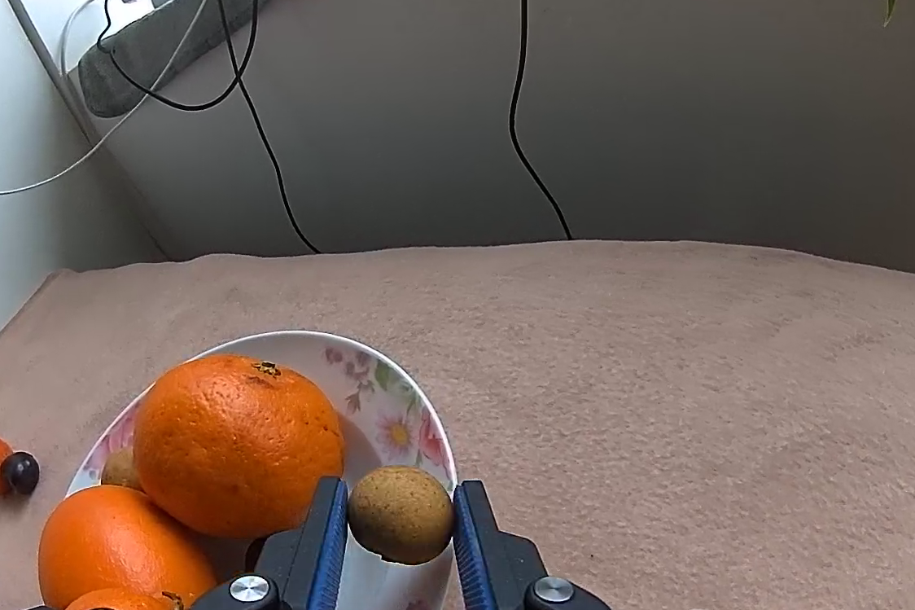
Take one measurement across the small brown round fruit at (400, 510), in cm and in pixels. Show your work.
Actual size ≈ 2.3 cm
Edges: (400, 465), (400, 564)
Size in pixels = 564 − 465 = 99 px
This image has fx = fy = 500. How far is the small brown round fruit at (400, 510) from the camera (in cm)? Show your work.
Distance = focal length × actual size ÷ size in pixels = 500 × 2.3 ÷ 99 = 11.6 cm
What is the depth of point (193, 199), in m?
0.497
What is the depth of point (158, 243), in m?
0.592
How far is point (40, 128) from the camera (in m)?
0.415
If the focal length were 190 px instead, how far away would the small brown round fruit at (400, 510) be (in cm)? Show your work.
Distance = focal length × actual size ÷ size in pixels = 190 × 2.3 ÷ 99 = 4.4 cm
